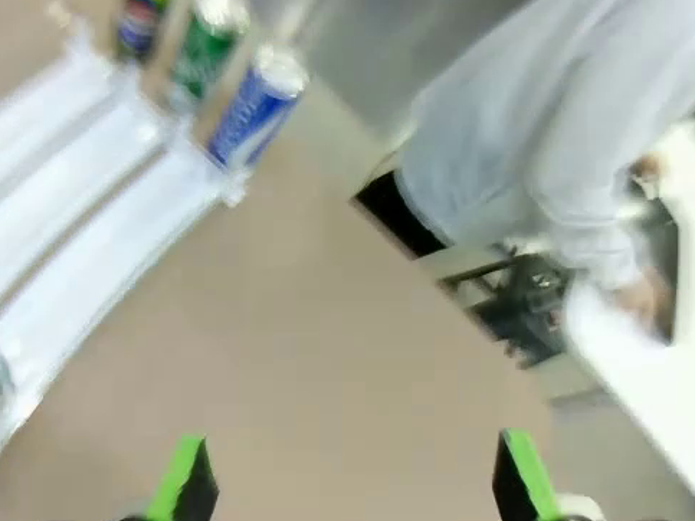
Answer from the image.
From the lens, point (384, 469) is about 48.4cm away.
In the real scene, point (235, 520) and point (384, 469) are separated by 15.8cm, point to point.
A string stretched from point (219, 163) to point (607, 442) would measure 207.7cm.
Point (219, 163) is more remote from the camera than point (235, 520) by 9.8cm.
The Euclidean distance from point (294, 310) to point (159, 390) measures 15.0cm.
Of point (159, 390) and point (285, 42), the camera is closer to point (159, 390).
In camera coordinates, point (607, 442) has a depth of 193.8cm.
